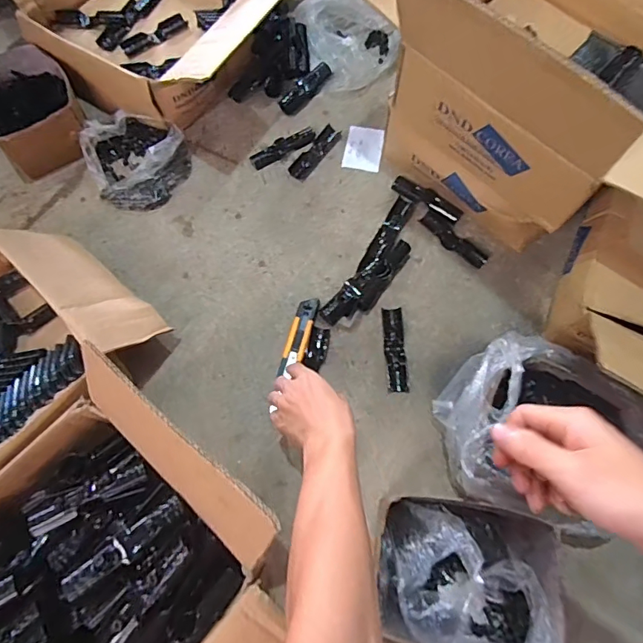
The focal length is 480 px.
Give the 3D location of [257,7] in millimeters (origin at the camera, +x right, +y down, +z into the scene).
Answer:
(-107, -526, 775)

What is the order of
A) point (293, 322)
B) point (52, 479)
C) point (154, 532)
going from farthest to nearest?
point (293, 322) → point (52, 479) → point (154, 532)

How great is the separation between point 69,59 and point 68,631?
0.844 m

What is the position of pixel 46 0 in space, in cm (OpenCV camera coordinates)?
(-49.7, -58.3, 85.2)

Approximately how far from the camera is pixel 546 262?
75.9 centimetres

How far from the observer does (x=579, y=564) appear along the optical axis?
61.5cm

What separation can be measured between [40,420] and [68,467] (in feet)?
0.211

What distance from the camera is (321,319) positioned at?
74.6 centimetres

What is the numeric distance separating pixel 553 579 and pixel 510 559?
0.065m

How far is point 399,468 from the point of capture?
67.5 cm

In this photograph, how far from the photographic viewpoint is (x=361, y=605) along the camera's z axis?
0.343 metres

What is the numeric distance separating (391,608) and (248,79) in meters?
0.889

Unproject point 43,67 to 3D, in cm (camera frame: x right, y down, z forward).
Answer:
(-52.8, -48.5, 90.2)

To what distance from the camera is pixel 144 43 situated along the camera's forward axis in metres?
0.865

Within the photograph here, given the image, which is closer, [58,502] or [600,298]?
[58,502]

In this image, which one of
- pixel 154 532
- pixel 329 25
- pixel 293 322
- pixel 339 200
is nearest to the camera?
pixel 154 532

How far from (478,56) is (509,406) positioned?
40.6 centimetres

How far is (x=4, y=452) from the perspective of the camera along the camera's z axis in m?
0.582

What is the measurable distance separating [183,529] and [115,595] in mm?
83

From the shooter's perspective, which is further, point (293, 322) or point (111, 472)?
point (293, 322)

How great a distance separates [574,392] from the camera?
2.131ft

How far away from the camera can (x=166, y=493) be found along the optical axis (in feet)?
1.749

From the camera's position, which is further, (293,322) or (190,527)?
(293,322)
